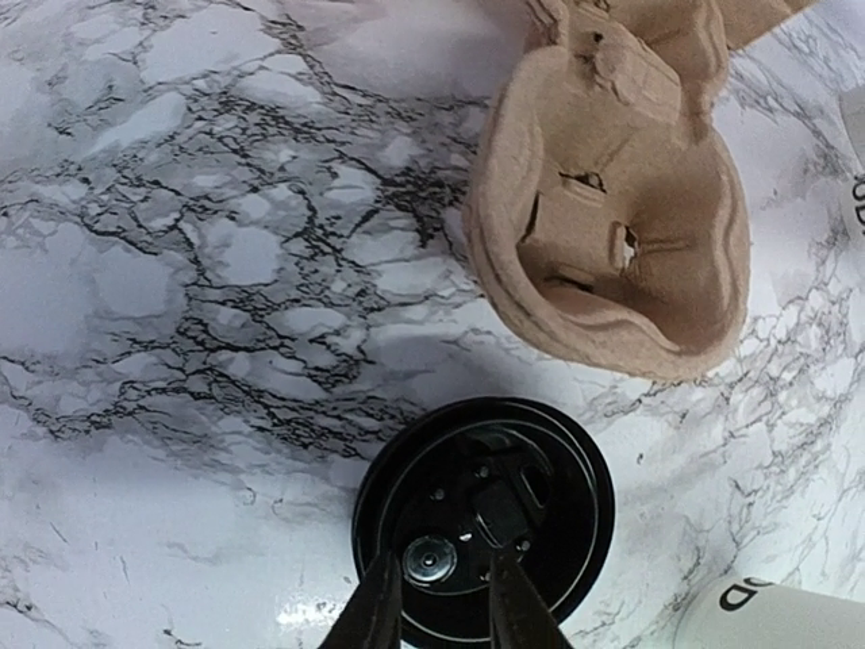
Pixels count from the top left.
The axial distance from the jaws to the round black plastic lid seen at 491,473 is 5.2 cm.
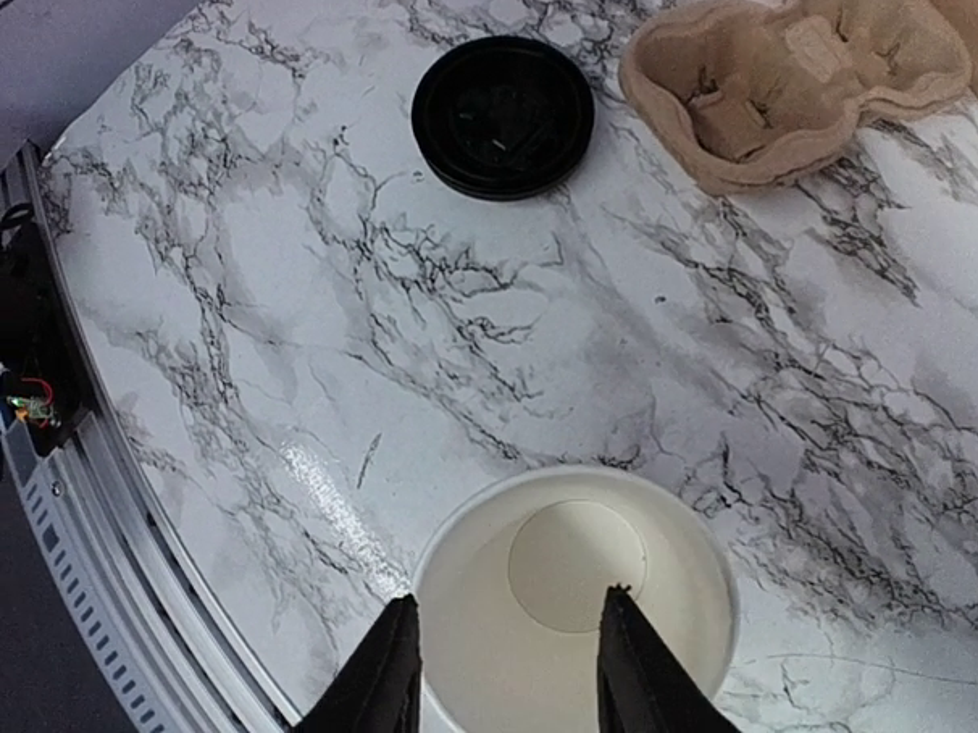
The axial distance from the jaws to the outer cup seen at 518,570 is 10.4 cm.
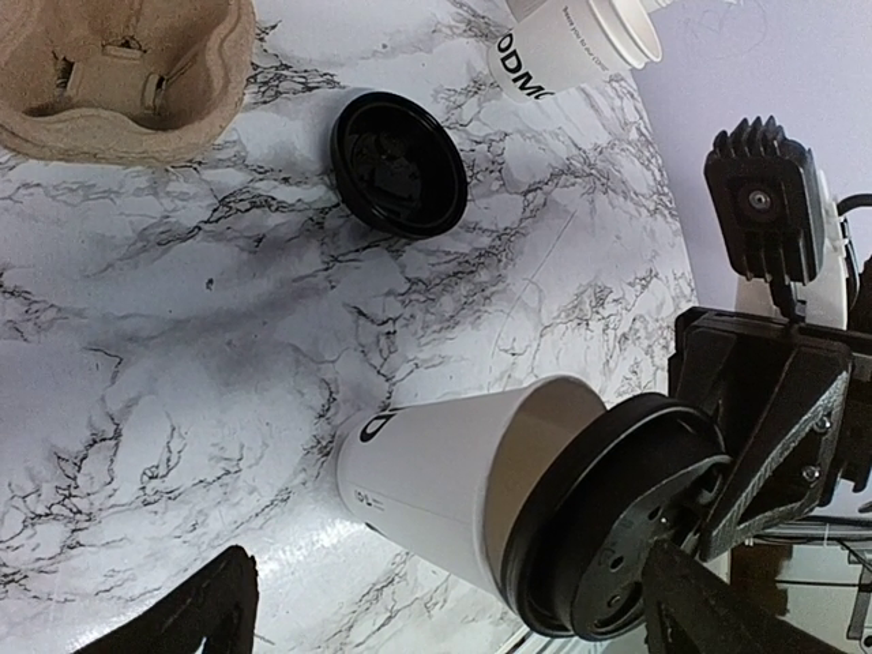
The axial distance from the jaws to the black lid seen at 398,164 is 21.6 cm.
